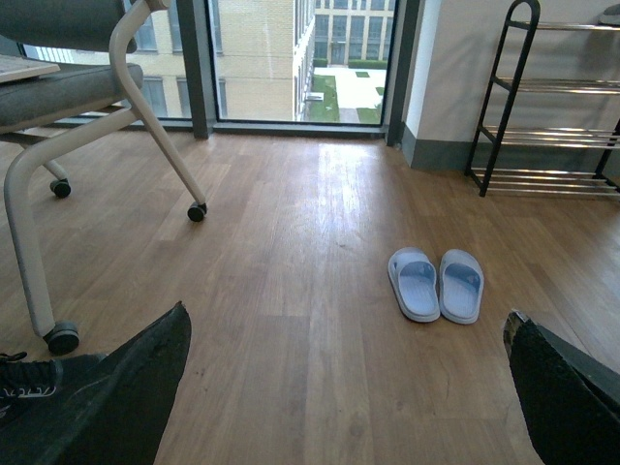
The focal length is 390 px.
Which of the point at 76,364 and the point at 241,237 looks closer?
the point at 76,364

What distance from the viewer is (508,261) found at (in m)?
0.97

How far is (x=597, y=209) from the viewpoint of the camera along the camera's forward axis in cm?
123.1

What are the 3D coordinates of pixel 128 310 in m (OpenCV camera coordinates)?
(-0.369, 0.147, 0.785)

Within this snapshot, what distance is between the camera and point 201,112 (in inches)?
66.27

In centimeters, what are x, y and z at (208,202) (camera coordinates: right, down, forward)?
(-31.0, -10.9, 119.2)

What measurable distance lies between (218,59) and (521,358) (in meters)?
1.88

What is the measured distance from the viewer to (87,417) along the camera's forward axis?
0.210 ft

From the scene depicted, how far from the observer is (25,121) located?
63.6 centimetres

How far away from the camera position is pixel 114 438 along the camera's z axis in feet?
0.23

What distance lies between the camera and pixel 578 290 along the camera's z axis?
0.88 metres

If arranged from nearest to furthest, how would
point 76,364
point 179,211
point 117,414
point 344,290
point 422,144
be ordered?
point 117,414 < point 76,364 < point 344,290 < point 179,211 < point 422,144

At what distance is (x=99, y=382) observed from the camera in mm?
70

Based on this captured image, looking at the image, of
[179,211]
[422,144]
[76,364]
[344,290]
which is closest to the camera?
[76,364]

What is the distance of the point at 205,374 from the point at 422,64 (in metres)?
1.26

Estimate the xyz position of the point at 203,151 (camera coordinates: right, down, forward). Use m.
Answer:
(-0.428, -0.353, 1.569)

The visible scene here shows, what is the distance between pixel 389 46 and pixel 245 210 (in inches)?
42.23

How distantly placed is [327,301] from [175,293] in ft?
1.07

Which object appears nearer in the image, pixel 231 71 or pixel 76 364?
pixel 76 364

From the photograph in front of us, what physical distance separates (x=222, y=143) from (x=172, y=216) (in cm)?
63.9

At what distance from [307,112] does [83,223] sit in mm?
1151

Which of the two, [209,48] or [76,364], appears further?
[209,48]

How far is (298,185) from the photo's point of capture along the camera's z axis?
132.1cm
